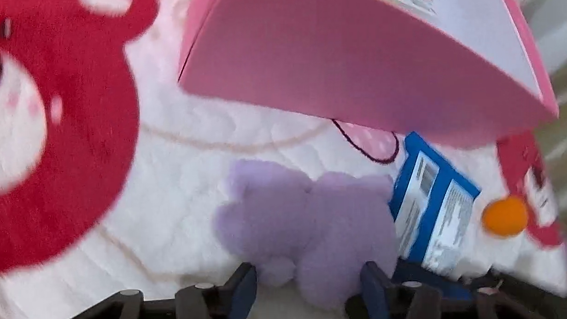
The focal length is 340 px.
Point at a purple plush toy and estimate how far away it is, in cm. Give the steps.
Position in the image: (290, 224)
Edges: (215, 225), (397, 246)
Span in the image = √((397 - 215)² + (246 - 225)²) = 183 px
Real span ≈ 9.1 cm
Distance from the camera = focal length · real span / span in the image = 340 · 9.1 / 183 = 16.9 cm
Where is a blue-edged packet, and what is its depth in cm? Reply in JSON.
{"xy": [431, 203], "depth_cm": 23.3}
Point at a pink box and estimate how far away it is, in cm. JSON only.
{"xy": [277, 33], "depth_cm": 13.8}
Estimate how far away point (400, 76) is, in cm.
17.8
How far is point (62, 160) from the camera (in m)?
0.135
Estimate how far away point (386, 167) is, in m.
0.242
